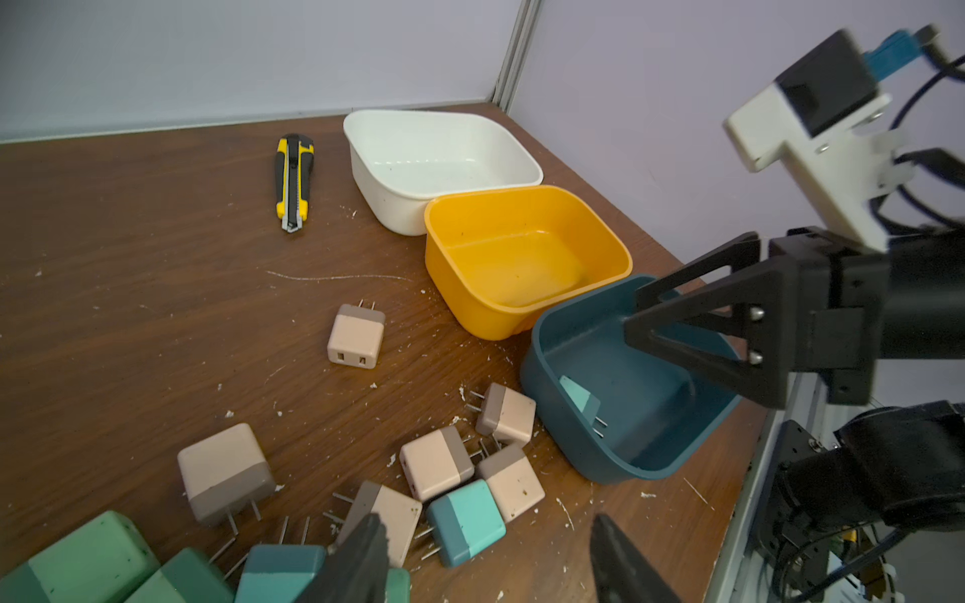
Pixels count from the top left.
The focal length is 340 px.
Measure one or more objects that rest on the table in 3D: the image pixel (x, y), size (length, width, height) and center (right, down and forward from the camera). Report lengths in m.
- beige power adapter: [356, 339], [0.043, 0.041, 0.028], [-0.113, 0.033, 0.305] m

